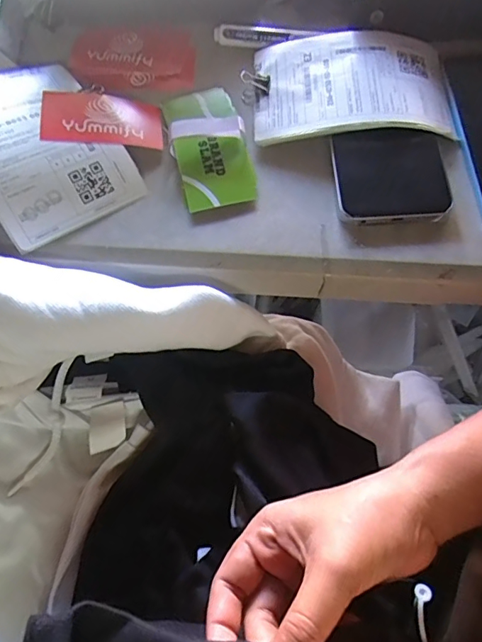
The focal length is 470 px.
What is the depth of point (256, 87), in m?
0.361
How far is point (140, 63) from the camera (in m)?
0.396
